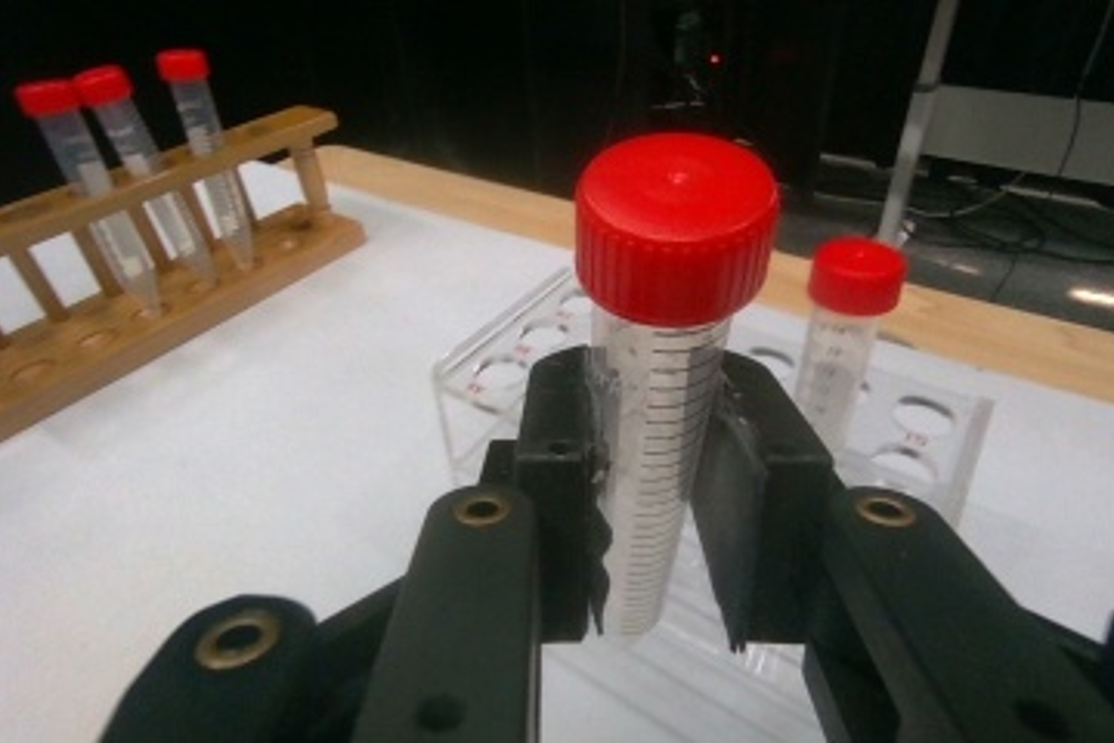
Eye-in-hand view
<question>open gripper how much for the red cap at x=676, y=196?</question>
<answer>1.6 cm.</answer>
